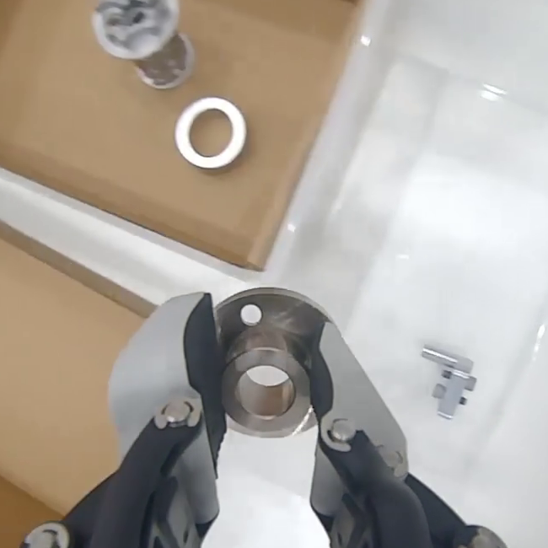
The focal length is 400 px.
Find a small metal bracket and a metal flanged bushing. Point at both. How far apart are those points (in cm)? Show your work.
Small metal bracket: pixel (459, 381), depth ~ 27.6 cm
Metal flanged bushing: pixel (267, 329), depth ~ 13.1 cm
Offset in the image plane ~ 14.5 cm
Depth offset = 27.6 - 13.1 = 14.5 cm
Distance = sqrt(offset in the image plane**2 + depth offset**2) = sqrt(14.5**2 + 14.5**2) = 20.5 cm
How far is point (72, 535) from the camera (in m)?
0.07
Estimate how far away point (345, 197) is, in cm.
28.5
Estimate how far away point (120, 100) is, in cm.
30.6
